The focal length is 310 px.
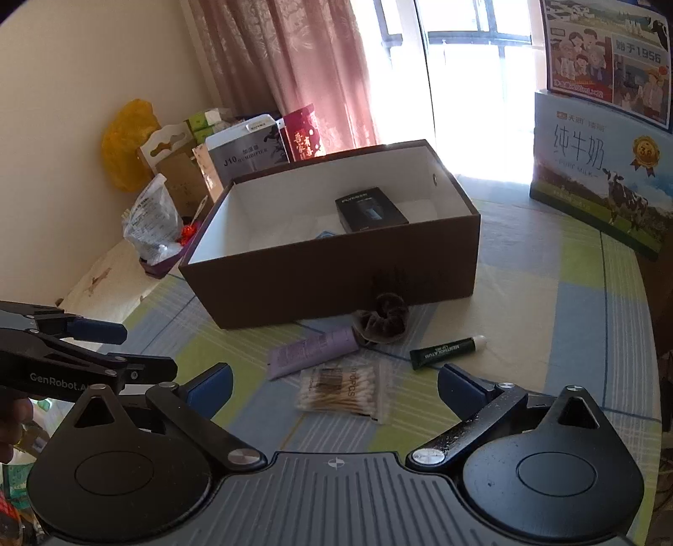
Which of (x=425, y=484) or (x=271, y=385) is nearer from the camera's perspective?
(x=425, y=484)

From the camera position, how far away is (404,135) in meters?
1.557

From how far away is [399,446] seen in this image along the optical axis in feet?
0.854

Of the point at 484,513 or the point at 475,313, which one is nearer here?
the point at 484,513

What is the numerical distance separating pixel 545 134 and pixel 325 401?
1.674ft

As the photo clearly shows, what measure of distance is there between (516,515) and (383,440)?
0.833 ft

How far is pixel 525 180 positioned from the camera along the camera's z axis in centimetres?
52.7

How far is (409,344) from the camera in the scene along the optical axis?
0.340 metres

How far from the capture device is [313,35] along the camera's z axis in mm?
1172

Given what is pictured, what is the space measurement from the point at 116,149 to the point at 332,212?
135.6 centimetres

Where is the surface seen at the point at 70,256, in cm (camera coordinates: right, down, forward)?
(-142.7, -18.3, 123.0)

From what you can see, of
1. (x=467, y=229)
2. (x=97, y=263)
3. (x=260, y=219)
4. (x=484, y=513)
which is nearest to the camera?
(x=484, y=513)

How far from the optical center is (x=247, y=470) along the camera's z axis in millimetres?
54

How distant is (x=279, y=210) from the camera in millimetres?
551

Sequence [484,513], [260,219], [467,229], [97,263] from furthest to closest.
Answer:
[97,263] → [260,219] → [467,229] → [484,513]

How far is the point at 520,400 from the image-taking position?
0.250ft

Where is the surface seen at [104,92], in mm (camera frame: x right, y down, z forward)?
(-1264, -1079, 1097)

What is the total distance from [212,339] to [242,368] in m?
0.078

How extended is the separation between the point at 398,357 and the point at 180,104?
2049mm

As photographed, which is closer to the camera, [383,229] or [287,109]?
[383,229]

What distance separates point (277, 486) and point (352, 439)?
25.2cm

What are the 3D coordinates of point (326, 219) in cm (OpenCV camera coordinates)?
(-1.7, -12.7, 55.3)

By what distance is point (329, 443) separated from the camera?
277mm
